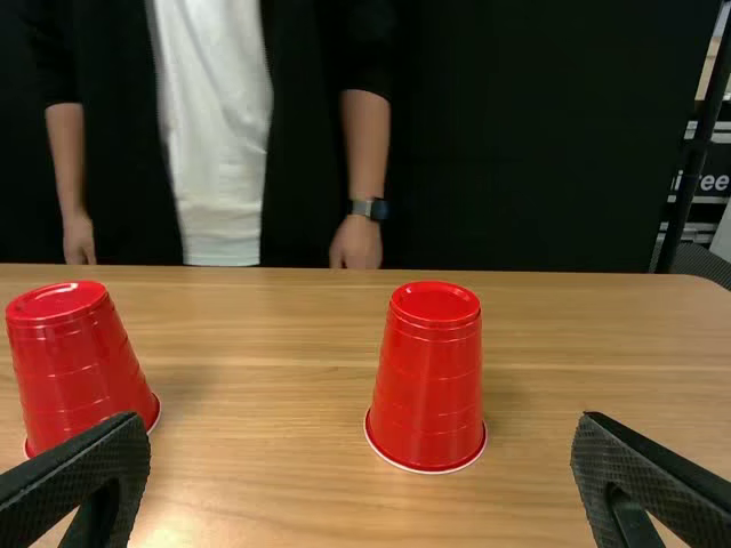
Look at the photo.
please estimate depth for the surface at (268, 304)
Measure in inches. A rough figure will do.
22 in
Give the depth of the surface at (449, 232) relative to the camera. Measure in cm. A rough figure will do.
89 cm
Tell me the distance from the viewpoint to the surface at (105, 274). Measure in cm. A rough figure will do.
63 cm
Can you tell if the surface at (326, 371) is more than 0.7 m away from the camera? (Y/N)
N
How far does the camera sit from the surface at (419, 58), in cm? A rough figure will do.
77 cm
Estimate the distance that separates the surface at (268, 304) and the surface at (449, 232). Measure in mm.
465 mm
